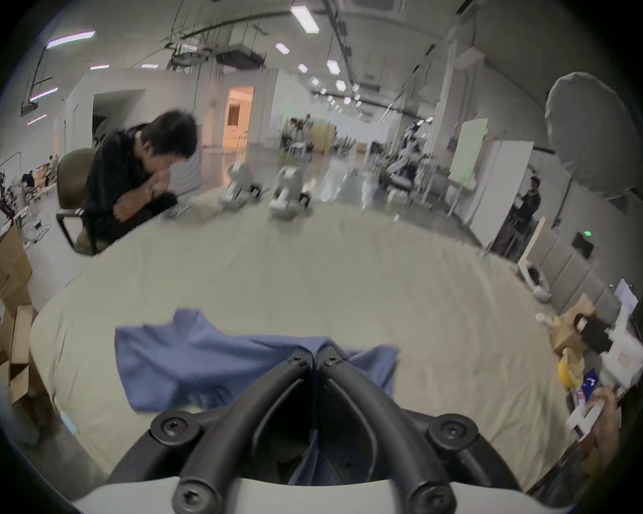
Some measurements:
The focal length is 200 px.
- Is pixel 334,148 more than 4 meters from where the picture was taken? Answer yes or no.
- Yes
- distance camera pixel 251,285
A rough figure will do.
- Pixel 251,285 has a depth from the camera of 0.4 meters.
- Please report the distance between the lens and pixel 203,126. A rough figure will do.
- The distance from the camera to pixel 203,126 is 4.8 meters.
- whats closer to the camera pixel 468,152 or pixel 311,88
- Of pixel 468,152 and pixel 311,88, the shallower in depth is pixel 468,152.
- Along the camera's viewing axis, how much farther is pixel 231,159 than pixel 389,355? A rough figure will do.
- The difference in camera distance, pixel 231,159 minus pixel 389,355, is 3.9 meters.
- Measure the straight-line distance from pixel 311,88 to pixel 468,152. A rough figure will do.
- From pixel 311,88 to pixel 468,152 it is 5.4 meters.
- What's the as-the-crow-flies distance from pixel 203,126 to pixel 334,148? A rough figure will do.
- Going straight from pixel 203,126 to pixel 334,148 covers 4.4 meters.
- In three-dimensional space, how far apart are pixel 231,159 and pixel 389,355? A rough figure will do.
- From pixel 231,159 to pixel 389,355 it is 5.2 meters.
